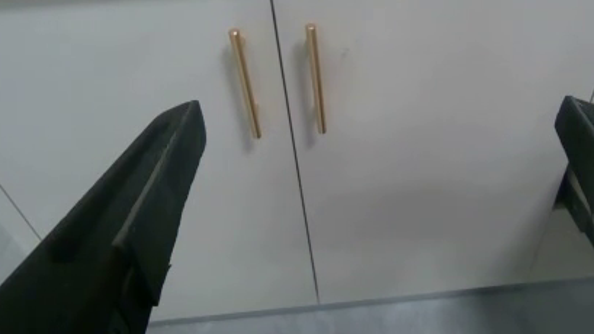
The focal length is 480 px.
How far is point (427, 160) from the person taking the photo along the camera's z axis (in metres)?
0.659

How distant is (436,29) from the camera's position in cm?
51.2

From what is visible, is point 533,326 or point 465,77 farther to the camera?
point 533,326

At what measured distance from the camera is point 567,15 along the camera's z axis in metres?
0.504

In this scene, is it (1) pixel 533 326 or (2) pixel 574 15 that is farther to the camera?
(1) pixel 533 326

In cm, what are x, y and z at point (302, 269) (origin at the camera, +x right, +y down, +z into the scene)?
(1.1, 17.3, 83.2)

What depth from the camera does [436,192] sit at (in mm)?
707

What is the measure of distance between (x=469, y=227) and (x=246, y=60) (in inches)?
18.96

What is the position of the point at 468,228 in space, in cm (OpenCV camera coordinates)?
(28.4, 10.2, 77.6)

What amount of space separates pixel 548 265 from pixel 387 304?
336 millimetres

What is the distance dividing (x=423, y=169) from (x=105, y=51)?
430mm

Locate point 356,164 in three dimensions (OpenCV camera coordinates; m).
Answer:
(0.082, -0.004, 0.659)

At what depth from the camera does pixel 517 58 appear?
54.5 centimetres

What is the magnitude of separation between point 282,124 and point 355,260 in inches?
12.97

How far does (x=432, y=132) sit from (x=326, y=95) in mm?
160

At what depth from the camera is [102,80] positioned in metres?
0.546

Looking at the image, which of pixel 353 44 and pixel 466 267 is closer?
pixel 353 44

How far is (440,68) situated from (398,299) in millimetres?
616

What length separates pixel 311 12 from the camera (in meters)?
0.493

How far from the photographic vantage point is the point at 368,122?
1.988ft

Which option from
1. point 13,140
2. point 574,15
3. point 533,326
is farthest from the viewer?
point 533,326

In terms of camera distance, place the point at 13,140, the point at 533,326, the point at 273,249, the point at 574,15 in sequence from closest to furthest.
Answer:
the point at 574,15, the point at 13,140, the point at 273,249, the point at 533,326

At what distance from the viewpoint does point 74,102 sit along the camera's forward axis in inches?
22.29
